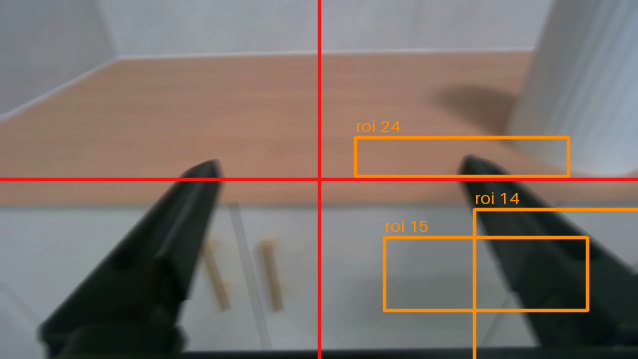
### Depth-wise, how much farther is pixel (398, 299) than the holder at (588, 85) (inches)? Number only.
6.9

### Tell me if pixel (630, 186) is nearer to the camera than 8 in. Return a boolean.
False

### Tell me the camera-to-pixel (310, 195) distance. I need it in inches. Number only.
14.5

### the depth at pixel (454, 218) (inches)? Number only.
15.2

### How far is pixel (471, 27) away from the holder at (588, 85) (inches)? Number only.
22.6

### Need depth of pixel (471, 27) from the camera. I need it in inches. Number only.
31.9

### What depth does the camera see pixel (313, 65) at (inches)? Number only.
30.5

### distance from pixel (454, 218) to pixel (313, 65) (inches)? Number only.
21.1

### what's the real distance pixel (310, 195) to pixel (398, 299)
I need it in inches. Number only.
10.0

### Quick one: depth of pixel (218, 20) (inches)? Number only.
31.7

